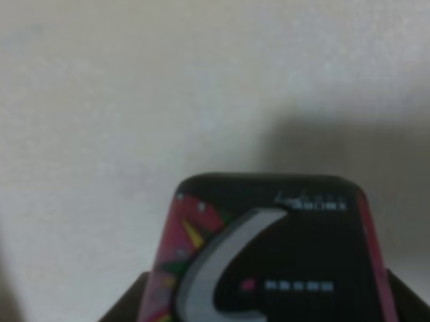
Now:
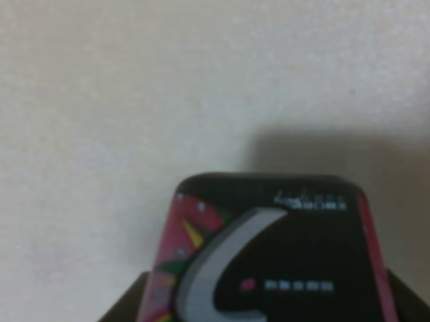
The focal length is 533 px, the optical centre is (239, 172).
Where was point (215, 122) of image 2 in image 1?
[301, 43]
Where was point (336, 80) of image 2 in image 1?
out of view
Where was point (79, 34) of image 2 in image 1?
out of view
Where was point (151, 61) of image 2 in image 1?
out of view
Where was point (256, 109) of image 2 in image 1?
[345, 29]
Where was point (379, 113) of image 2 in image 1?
out of view
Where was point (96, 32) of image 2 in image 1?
out of view
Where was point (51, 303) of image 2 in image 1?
[132, 222]
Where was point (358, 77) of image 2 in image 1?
out of view
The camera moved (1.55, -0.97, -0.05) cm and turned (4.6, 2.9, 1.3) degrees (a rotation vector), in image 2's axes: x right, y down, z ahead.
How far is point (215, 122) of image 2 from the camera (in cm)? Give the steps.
Same point in image 1: (301, 43)
Lens distortion: small
Corrected for the turn = (301, 43) rotated by (-4.6, -2.9, -1.3) degrees = (271, 87)
Parallax in x = 271 - 215 = 56 px
Pixels from centre = 271 - 239 = 32 px
Depth = (focal length * move right - pixels from centre * move ahead) / parallax = (533 * 1.55 - 32 * (-0.05)) / 56 = (826.15 - (-1.6)) / 56 = 827.75 / 56 = 14.8 cm
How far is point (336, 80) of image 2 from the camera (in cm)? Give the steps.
Same point in image 1: out of view, so can't triangulate
Depth ≈ 14.5 cm
